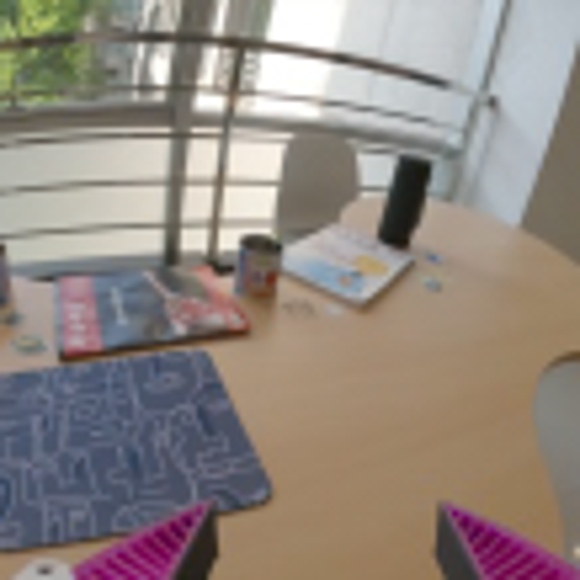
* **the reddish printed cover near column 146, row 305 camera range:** 68 cm.
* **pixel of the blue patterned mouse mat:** column 125, row 438
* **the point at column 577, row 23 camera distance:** 169 cm.
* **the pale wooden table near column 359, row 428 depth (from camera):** 54 cm.
